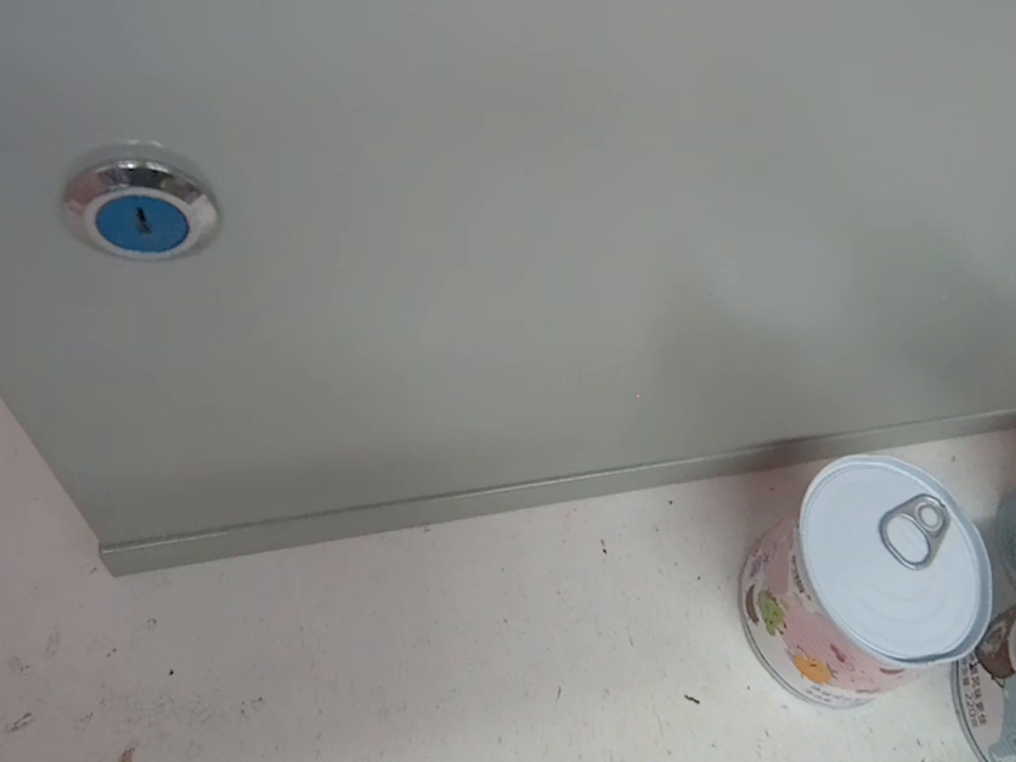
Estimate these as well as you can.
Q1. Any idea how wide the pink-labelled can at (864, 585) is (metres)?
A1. 0.093 m

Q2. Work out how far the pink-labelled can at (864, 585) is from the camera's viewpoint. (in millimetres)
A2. 287 mm

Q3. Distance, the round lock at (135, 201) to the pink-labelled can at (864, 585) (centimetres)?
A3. 24.5 cm

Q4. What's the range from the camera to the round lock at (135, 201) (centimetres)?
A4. 15.5 cm

